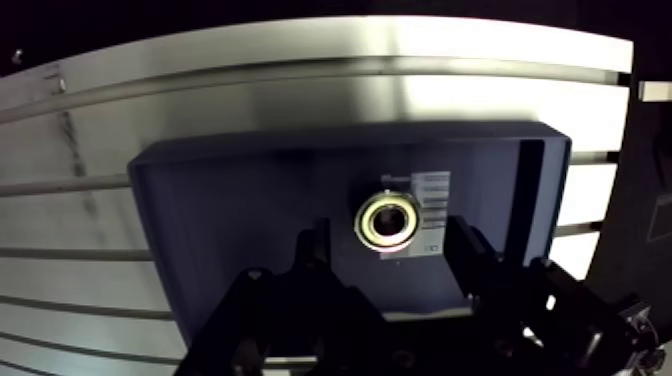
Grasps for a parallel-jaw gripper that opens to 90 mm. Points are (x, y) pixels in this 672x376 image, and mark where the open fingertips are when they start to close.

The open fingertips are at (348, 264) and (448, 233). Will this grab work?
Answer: No

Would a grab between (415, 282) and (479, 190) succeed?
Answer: No

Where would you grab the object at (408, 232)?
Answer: [[334, 231], [439, 196]]

